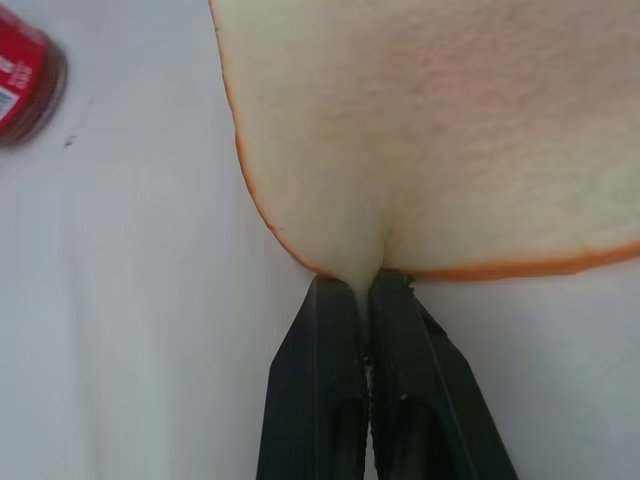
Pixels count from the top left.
- Is the spot at (359, 219) nearer to the camera than the spot at (331, 345), or the other way round? Reply in plain English.
- From the camera's viewpoint, the closer of the spot at (331, 345) and the spot at (359, 219) is the spot at (331, 345).
- Any idea how far the spot at (511, 141) is from the spot at (331, 345)? I need it in centimetres. Reply in plain English.
- The distance separating the spot at (511, 141) and the spot at (331, 345) is roughly 5.8 cm.
- Say the depth of the spot at (468, 43). I need it in centimetres. Reply in plain English.
- Looking through the camera, the spot at (468, 43) is about 9.1 cm away.
- Quick one: depth of the spot at (456, 358)? I need it in centimetres. Reply in plain English.
- Looking through the camera, the spot at (456, 358) is about 6.7 cm away.
- What distance is the spot at (623, 280) from the camera at? I need it in centimetres. Reply in plain English.
- The spot at (623, 280) has a depth from the camera of 7.6 cm.
- What's the spatial distance between the spot at (456, 358) and the spot at (468, 43)? I need it in centimetres. Reply in plain English.
- The real-world distance between the spot at (456, 358) and the spot at (468, 43) is approximately 7.1 cm.
- Does the camera see the spot at (511, 141) from a shorter distance than the spot at (16, 79)? Return a boolean.
- True
